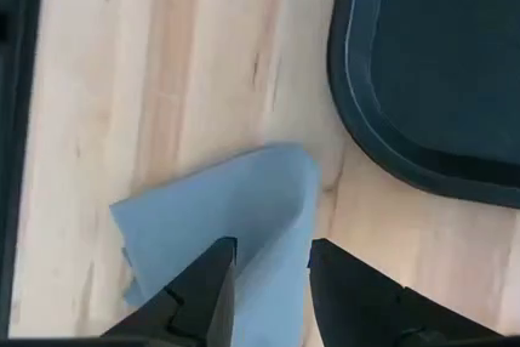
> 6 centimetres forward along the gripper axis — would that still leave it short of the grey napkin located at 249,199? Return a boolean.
true
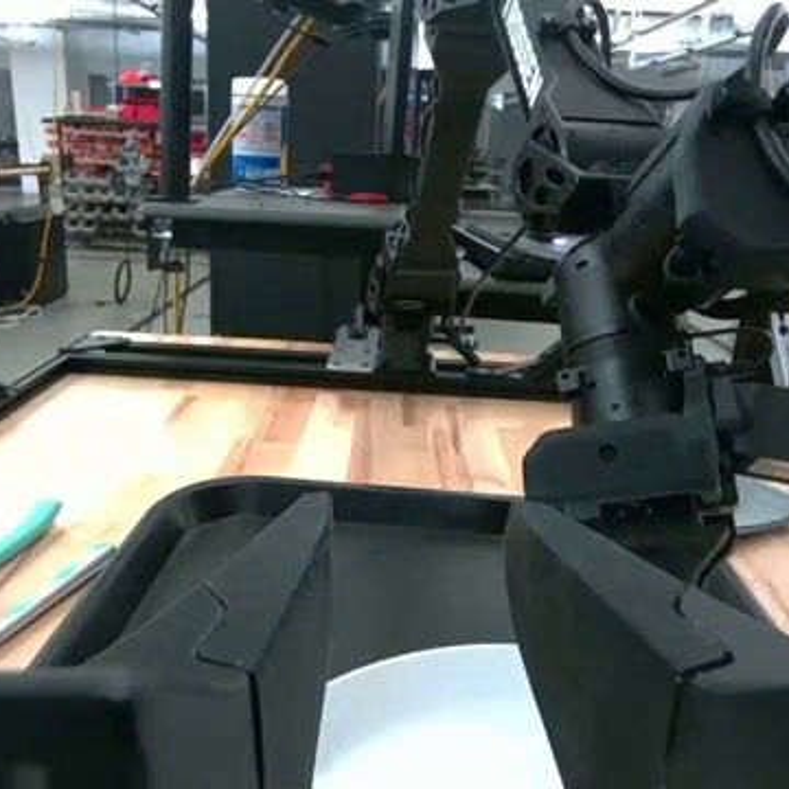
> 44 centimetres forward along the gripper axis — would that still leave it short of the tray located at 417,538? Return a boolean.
false
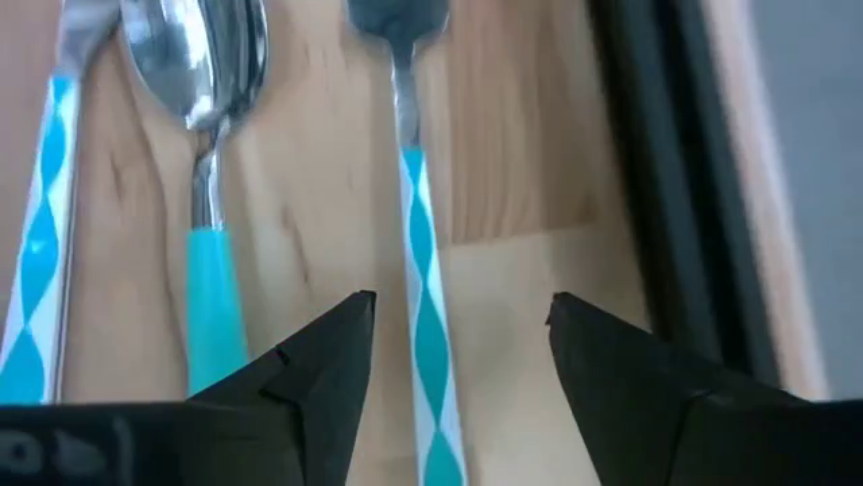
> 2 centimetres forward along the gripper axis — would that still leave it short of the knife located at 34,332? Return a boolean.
false
